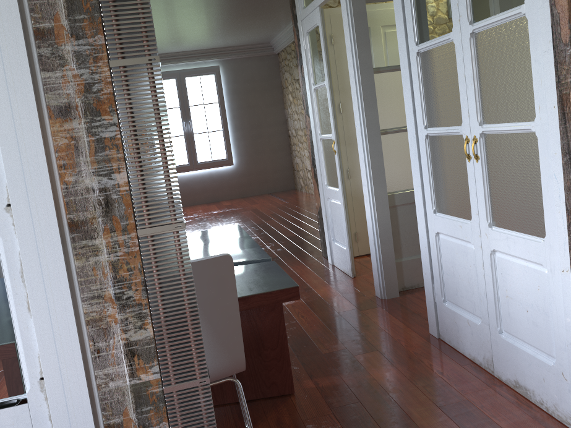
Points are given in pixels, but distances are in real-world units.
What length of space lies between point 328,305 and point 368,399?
1.37m

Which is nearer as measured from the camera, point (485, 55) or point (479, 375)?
point (485, 55)

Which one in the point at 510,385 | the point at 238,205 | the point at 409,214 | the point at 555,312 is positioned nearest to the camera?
the point at 555,312

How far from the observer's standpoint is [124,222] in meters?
1.31

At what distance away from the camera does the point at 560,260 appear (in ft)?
6.61

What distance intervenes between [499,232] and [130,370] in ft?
5.50

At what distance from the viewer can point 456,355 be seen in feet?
9.49

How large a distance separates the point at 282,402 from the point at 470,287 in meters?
1.07

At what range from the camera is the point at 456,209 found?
2726 mm

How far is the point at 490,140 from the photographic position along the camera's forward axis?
2341 mm

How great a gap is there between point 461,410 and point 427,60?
1.65 meters

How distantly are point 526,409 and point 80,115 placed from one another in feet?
6.88

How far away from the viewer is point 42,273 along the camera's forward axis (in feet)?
4.26

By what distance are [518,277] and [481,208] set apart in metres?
0.34

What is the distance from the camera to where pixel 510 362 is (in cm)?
248

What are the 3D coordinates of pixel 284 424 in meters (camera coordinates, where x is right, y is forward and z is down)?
(0.00, 2.46, 0.93)

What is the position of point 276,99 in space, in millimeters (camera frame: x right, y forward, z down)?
(-177, 11092, -2333)

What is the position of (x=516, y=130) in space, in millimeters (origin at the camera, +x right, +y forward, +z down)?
(907, 2143, -329)

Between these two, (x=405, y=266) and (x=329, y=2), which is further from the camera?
(x=329, y=2)

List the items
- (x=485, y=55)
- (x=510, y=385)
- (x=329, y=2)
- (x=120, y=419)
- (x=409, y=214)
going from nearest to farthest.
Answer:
(x=120, y=419), (x=485, y=55), (x=510, y=385), (x=409, y=214), (x=329, y=2)

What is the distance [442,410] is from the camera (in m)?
2.40

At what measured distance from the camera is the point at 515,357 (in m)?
2.43

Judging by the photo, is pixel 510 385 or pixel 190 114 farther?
pixel 190 114
